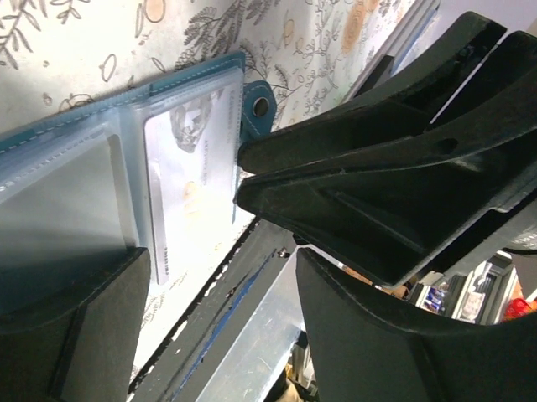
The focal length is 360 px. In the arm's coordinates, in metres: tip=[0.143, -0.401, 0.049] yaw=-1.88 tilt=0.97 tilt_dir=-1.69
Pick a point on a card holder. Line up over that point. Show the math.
Card holder: pixel (1, 221)
Spot straight below the gripper: (176, 224)
Error right in the picture ≈ -0.061 m
Error up in the picture ≈ 0.050 m
Picture right, in the arm's axes = (cos(yaw), sin(yaw)) = (cos(-1.88), sin(-1.88)) = (-0.304, -0.953)
Picture up, in the arm's axes = (-sin(yaw), cos(yaw)) = (0.953, -0.304)
Move = error right · picture right + error up · picture up = -0.061 · (-0.304, -0.953) + 0.050 · (0.953, -0.304) = (0.066, 0.043) m
Goal = tip + move = (0.143, -0.401) + (0.066, 0.043) = (0.209, -0.358) m
Length of the move = √(0.066² + 0.043²) = 0.079 m
Lined up before moving (within 0.02 m)? 0.079 ≥ 0.02, so no
